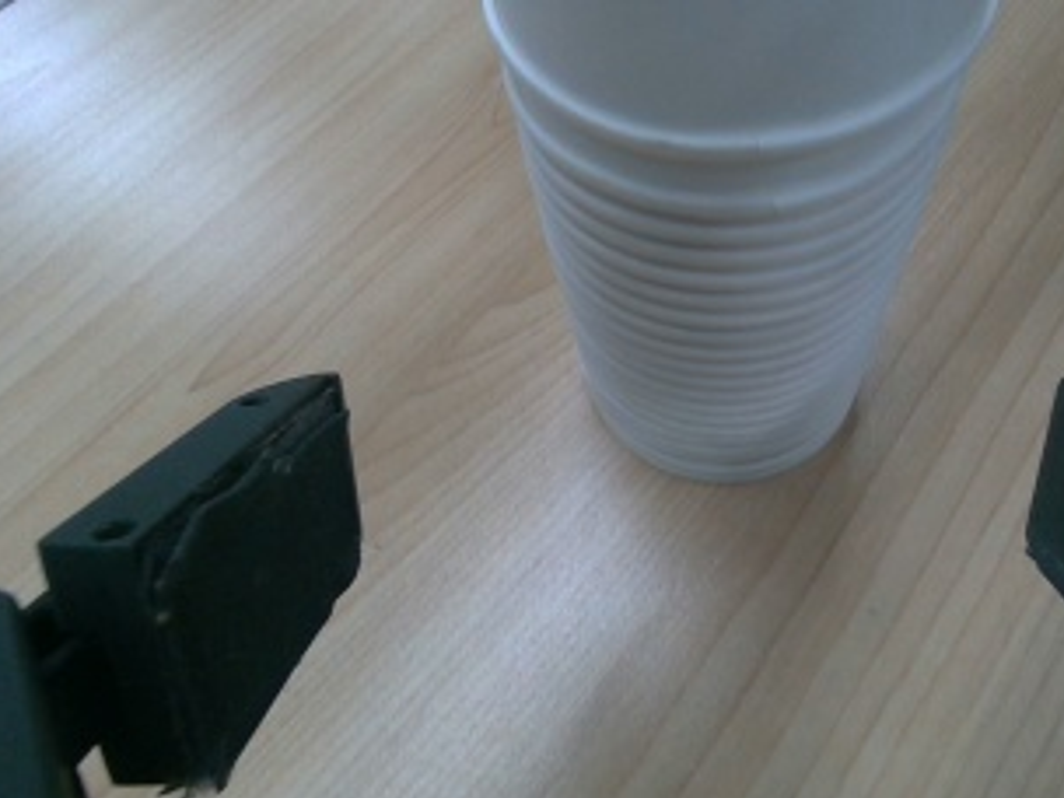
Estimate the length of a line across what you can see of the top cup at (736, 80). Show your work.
True span ≈ 6.1 cm
Opposite edges: (512, 80), (950, 80)
Span in pixels = 950 - 512 = 438 px
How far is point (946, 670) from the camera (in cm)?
16.6
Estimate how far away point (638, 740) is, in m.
0.164
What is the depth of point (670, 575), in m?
0.180
